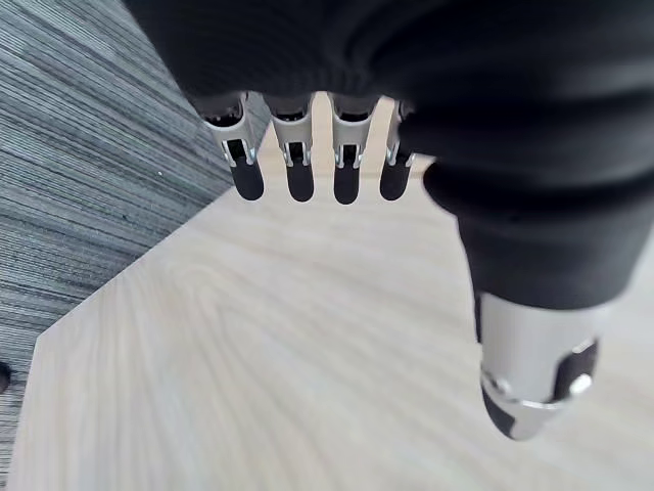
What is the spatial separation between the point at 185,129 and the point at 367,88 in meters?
0.629

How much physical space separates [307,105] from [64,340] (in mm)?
619

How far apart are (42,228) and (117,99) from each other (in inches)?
9.28

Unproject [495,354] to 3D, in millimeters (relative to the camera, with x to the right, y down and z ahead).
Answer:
(39, 25, 77)

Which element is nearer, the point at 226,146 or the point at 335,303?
the point at 226,146

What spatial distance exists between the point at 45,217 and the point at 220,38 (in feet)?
1.975

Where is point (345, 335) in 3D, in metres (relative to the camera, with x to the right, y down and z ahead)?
(0.007, 0.067, 0.258)

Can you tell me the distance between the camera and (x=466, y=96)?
49mm

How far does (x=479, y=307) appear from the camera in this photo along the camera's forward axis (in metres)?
0.073

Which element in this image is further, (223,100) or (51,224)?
(51,224)

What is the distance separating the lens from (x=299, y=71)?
0.065 meters

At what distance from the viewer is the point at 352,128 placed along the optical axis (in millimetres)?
141

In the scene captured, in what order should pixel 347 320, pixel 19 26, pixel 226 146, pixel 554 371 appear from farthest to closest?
pixel 19 26, pixel 347 320, pixel 226 146, pixel 554 371

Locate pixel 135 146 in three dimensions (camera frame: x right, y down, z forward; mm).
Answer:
(-348, -185, 539)

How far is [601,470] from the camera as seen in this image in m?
0.155

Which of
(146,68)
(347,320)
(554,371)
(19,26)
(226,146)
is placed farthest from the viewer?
(146,68)

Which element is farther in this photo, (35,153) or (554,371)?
(35,153)

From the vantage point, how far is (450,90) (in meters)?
0.050

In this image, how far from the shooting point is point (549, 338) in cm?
6.5

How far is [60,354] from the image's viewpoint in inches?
19.48

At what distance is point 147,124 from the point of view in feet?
1.789

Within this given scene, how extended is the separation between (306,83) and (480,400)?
196 millimetres

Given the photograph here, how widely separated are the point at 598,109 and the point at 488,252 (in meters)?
0.027
